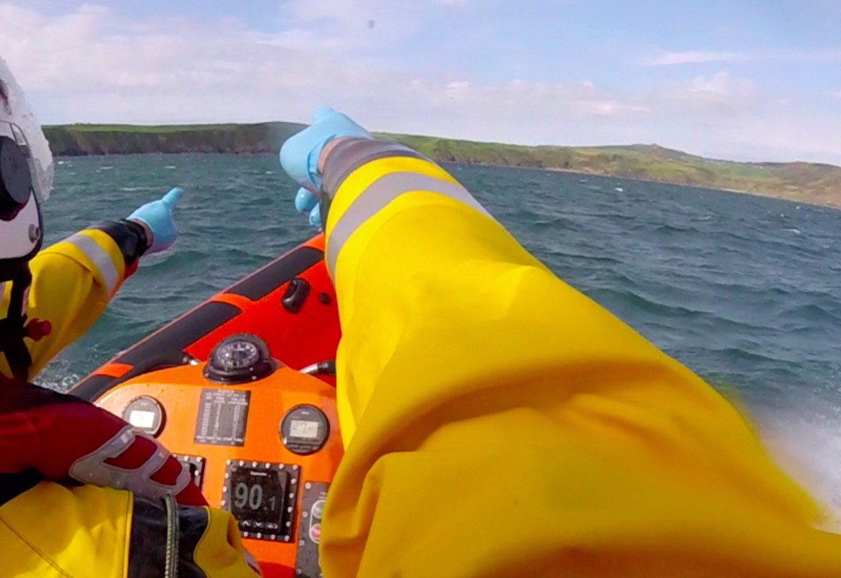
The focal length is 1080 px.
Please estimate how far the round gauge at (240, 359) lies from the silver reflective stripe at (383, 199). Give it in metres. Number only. 0.74
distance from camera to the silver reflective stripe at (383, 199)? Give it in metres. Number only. 1.31
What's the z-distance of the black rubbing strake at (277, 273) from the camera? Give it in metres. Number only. 3.04
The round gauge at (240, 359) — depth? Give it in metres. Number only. 1.96
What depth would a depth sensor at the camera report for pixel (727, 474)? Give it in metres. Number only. 0.99
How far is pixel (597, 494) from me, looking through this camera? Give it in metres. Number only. 0.96
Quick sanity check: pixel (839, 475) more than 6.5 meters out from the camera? nope
